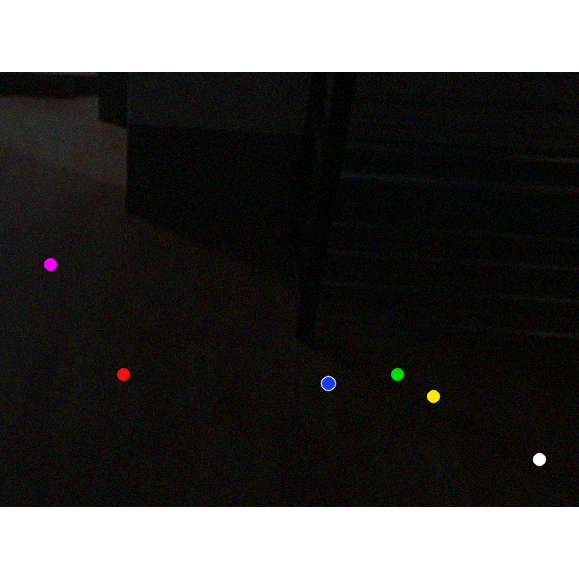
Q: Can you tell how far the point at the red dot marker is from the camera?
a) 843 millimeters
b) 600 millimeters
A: a
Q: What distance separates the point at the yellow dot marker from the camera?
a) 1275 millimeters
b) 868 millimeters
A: b
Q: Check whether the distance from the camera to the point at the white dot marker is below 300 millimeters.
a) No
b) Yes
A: a
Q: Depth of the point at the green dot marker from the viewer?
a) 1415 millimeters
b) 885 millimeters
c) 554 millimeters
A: b
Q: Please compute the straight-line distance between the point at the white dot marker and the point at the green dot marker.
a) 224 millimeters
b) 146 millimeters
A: b
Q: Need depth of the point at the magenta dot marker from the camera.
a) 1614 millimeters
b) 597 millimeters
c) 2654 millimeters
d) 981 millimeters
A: d
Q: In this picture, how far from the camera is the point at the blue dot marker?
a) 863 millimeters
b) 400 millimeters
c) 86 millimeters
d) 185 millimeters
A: a
